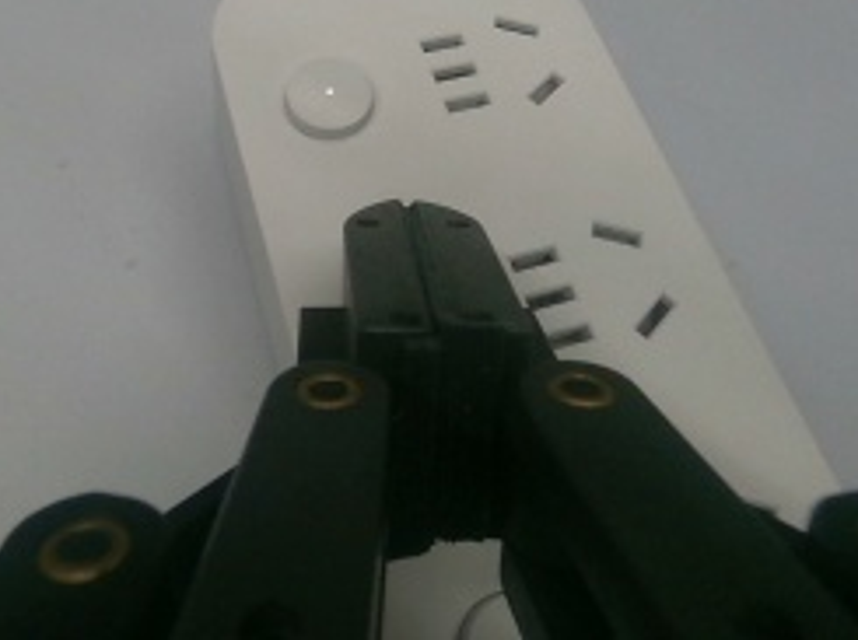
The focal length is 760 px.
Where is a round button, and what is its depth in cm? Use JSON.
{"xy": [330, 89], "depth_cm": 13.3}
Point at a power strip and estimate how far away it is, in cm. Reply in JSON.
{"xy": [421, 85], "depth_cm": 13.8}
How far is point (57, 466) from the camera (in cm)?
13.1
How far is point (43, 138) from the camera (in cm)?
16.0
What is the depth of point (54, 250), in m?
0.149
